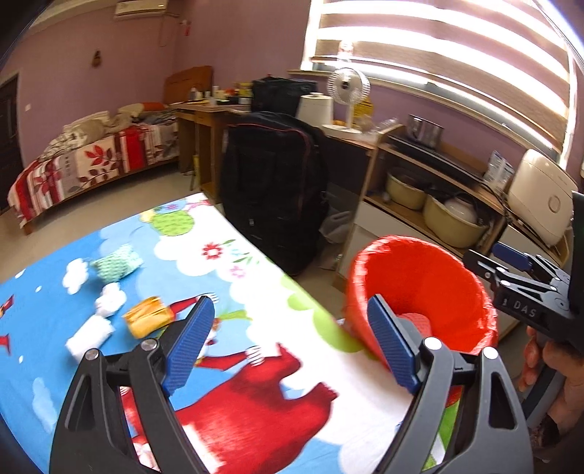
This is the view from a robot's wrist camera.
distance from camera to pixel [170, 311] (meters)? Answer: Roughly 0.249 m.
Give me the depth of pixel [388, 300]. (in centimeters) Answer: 42.1 cm, roughly.
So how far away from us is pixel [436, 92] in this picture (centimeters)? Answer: I'd estimate 68.3 cm.
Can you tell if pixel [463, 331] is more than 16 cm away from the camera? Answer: Yes
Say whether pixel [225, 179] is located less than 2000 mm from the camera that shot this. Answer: Yes
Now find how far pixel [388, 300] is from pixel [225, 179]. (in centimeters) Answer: It's about 83.3 cm.
